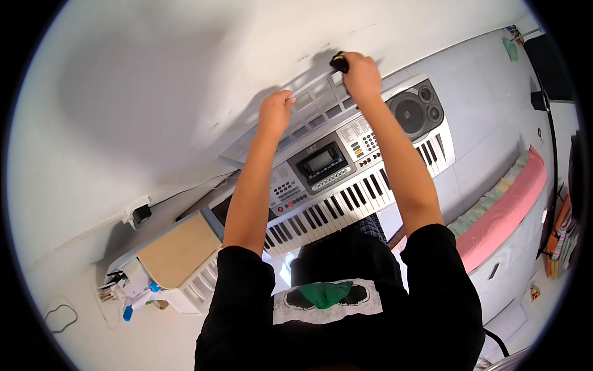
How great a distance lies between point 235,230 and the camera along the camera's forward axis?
0.309 meters

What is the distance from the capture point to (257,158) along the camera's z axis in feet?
1.114

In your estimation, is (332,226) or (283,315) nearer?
(283,315)

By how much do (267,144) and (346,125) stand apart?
0.301m

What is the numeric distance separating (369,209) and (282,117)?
487mm

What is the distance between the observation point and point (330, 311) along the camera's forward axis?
0.718 ft

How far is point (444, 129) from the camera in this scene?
0.499 meters

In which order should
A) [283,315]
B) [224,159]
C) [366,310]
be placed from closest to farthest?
1. [366,310]
2. [283,315]
3. [224,159]

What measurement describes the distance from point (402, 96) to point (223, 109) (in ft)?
1.711

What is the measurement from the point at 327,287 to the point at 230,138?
0.473m

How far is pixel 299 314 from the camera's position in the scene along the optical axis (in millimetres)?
213

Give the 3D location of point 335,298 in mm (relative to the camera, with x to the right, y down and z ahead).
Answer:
(60, 179, 237)

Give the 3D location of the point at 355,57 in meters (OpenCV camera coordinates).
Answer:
(0.116, -0.234, 0.298)

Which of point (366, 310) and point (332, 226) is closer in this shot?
point (366, 310)

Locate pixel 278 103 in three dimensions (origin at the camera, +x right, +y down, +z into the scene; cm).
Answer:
(-3.3, -14.8, 35.1)

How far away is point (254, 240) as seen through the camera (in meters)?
0.318

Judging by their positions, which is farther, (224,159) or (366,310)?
(224,159)

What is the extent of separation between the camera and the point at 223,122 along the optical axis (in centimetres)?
43.6

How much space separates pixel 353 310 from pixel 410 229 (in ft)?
0.510

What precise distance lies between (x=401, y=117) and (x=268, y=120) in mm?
444

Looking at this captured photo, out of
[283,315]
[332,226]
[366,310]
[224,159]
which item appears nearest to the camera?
[366,310]

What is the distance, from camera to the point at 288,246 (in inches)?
30.19

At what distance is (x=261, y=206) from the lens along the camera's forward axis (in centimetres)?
33.8
